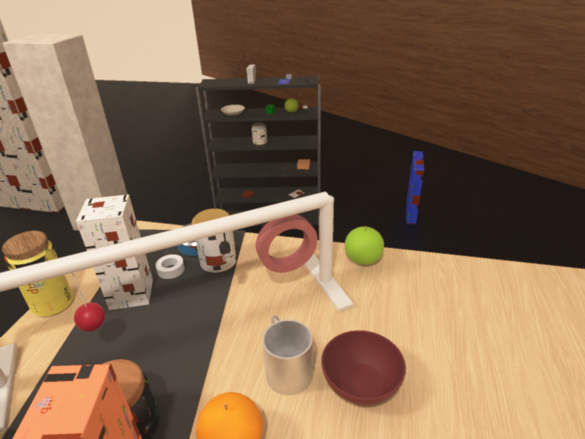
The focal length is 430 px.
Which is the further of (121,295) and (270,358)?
(121,295)

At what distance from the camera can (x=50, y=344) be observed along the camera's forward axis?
0.713 meters

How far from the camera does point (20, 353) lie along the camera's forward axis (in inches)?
27.50

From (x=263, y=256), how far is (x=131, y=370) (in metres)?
0.272

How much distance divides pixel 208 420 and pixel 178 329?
239 mm

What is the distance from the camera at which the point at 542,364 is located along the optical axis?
0.650 metres

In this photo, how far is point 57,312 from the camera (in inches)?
30.11

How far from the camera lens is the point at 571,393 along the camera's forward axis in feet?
1.993

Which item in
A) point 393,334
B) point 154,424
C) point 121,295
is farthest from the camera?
point 121,295

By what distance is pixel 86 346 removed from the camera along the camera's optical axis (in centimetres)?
70.3

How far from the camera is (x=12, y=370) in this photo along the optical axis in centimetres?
66.0

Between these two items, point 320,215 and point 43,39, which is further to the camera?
point 43,39

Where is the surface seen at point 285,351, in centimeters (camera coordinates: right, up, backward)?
(-1.1, -20.7, -66.8)

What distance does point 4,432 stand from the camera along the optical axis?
585 mm

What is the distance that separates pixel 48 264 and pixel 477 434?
2.014 ft

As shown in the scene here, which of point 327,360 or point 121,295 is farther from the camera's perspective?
point 121,295

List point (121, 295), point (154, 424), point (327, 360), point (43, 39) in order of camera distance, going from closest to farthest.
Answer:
point (154, 424) < point (327, 360) < point (121, 295) < point (43, 39)

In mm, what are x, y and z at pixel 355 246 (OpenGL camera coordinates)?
(122, -52, -823)

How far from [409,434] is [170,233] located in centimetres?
43.1

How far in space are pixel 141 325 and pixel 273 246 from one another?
0.315 meters

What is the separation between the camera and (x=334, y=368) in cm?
63.8

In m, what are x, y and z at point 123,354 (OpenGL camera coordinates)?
(-0.272, -0.218, -0.687)

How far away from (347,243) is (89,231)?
1.516 feet
